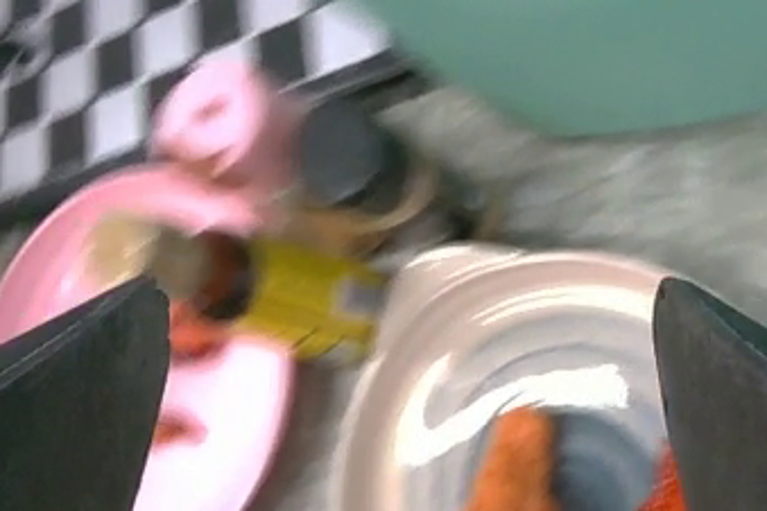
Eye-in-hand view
Q1. Which is it in the photo: is the round black lid seen at <349, 157> to the left or to the right of the beige plate seen at <492, 331>? Return JSON.
A1. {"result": "left"}

Q2. is the pink plate seen at <234, 394> right of my fingertips? Return JSON.
A2. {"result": false}

Q3. Down or up in the picture: which way must the round black lid seen at <349, 157> go to end up at the beige plate seen at <492, 331>? Return JSON.
A3. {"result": "down"}

